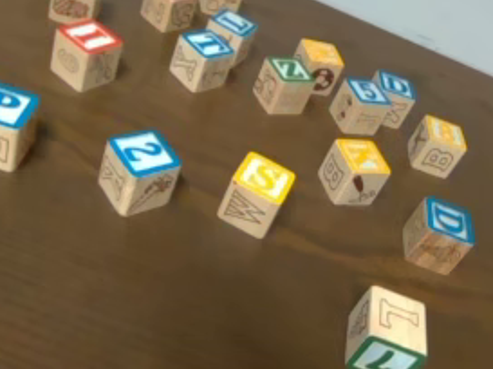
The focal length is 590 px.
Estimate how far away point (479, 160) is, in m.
0.486
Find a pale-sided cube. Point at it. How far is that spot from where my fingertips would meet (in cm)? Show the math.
Where the fingertips would meet: pixel (269, 361), depth ~ 9.5 cm
Pale-sided cube: pixel (141, 163), depth ~ 29.6 cm
Ahead = object depth - fingertip depth = 29.6 - 9.5 = 20.1 cm
Right of the fingertips ~ -6.5 cm
Down from the fingertips ~ -2.6 cm
Distance = sqrt(ahead**2 + right**2 + down**2) = sqrt(20.1**2 + (-6.5)**2 + (-2.6)**2) = 21.3 cm
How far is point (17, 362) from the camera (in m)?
0.234
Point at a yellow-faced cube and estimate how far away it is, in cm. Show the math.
Position in the image: (262, 181)
Opposite edges: (239, 228), (272, 162)
Apparent size = sqrt((272 - 239)**2 + (228 - 162)**2) = 74 px
Real size ~ 4.1 cm
Depth = focal length * real size / apparent size = 590 * 4.1 / 74 = 32.7 cm
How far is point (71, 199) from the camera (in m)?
0.305
